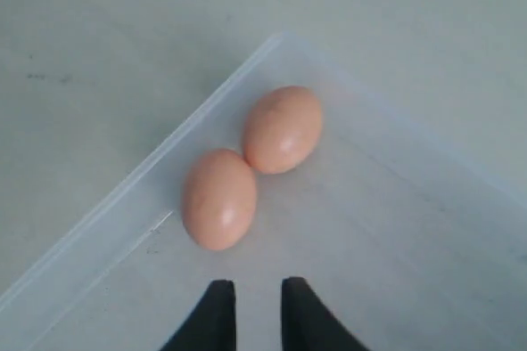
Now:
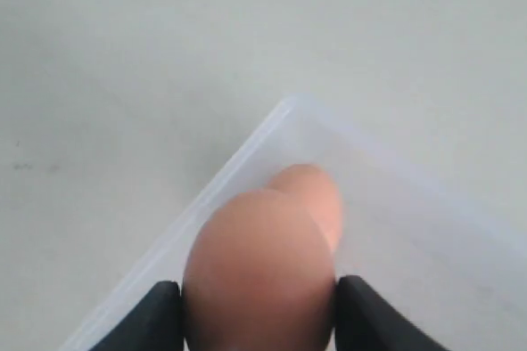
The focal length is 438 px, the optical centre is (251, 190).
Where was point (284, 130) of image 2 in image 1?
[271, 61]
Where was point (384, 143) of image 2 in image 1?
[352, 78]
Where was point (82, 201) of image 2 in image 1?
[92, 110]
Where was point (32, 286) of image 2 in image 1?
[47, 178]
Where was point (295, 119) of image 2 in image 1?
[281, 53]
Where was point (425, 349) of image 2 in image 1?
on the gripper
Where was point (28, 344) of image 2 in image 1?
[44, 225]
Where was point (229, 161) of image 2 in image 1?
[223, 84]
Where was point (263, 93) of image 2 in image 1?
[255, 29]
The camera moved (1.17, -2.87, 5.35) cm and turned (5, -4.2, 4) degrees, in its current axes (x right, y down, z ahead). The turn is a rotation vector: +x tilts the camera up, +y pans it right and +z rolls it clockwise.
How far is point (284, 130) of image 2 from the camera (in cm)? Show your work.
Same point in image 1: (271, 61)
Lens distortion: small
Corrected for the turn = (271, 61) rotated by (-5, 4.2, -4) degrees = (295, 99)
Disparity in y = 99 - 130 = -31 px
Pixels from centre = 99 - 190 = -91 px
Depth = (focal length · move down - pixels from centre · move ahead) / disparity = (438 · (-2.87) - (-91) · 5.35) / (-31) = (-1257.06 - (-486.85)) / (-31) = -770.21 / (-31) = 24.8 cm
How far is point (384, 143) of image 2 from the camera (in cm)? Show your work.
Same point in image 1: (352, 78)
Lens distortion: small
Corrected for the turn = (352, 78) rotated by (-5, 4.2, -4) degrees = (377, 108)
Disparity in y = 108 - 143 = -35 px
Pixels from centre = 108 - 190 = -82 px
Depth = (focal length · move down - pixels from centre · move ahead) / disparity = (438 · (-2.87) - (-82) · 5.35) / (-35) = (-1257.06 - (-438.7)) / (-35) = -818.36 / (-35) = 23.4 cm
